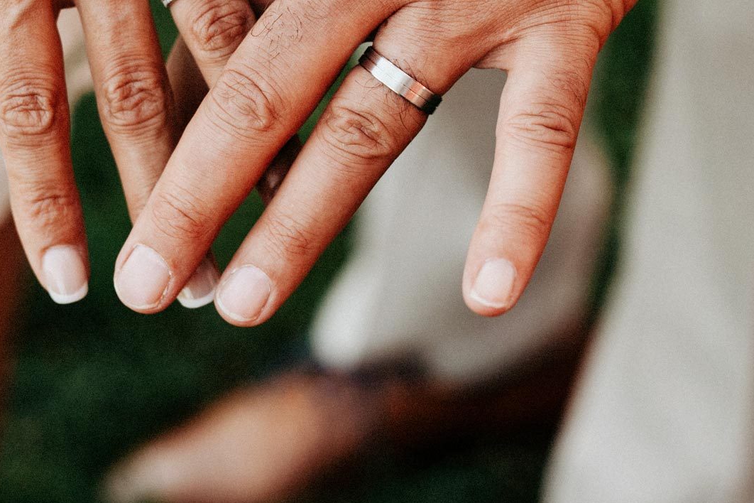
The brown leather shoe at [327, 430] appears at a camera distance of 93.0 centimetres.
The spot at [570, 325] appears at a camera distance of 97.7 centimetres.
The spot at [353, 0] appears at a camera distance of 50.9 centimetres.
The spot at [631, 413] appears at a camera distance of 80.2 centimetres.
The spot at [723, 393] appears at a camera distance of 75.8 centimetres.
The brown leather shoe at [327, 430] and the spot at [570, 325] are 14.0 centimetres apart.
